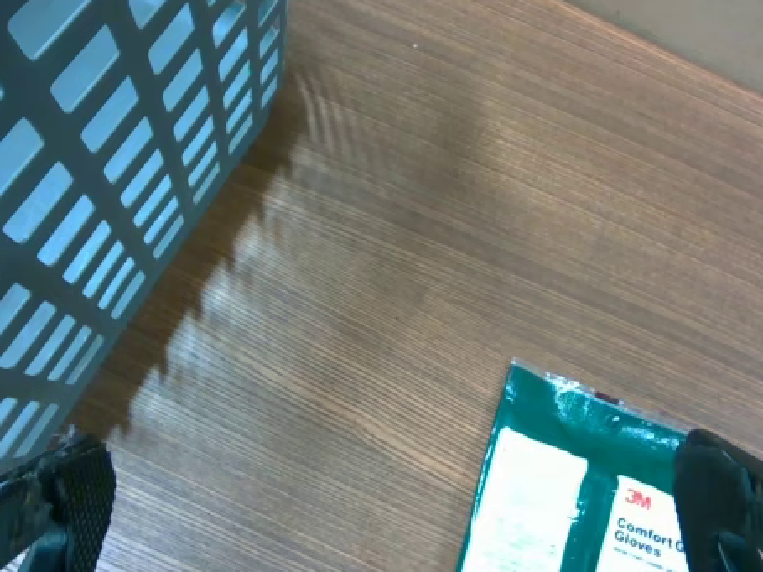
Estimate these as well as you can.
Q1. When packing items in order from the camera's right side to its left side, would the gripper be packed after the package?
A1. yes

Q2. If the package slid sideways at a constant speed, which way, right or left, would get it out of the photo later?
A2. left

